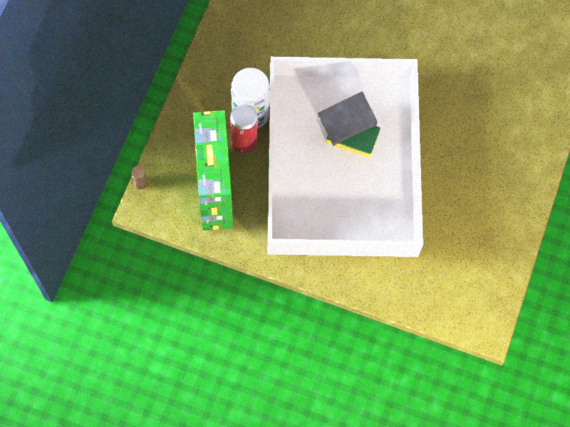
Taking 6 metres as the threshold, is the surface at (234,297) beyond it from the camera?

no

What's the camera-distance offset of the surface at (289,296) beyond the jar @ (252,92)? A rough figure will do.

roughly 1.0 metres

Report the depth value at the can @ (244,129). A rough figure will do.

roughly 2.4 metres

How far into the scene is the box @ (348,118), counting from the camera? A rough figure will do.

roughly 2.5 metres

Depth estimate for the surface at (407,62), please. A rough figure will do.

roughly 2.5 metres

Is the surface at (348,101) in excess of 2 metres from the lens?

yes

Distance between the can @ (244,129) and the box @ (348,118) please
A rough figure will do.

roughly 0.2 metres

From the camera's point of view, is the surface at (519,243) more than 5 metres away?

no

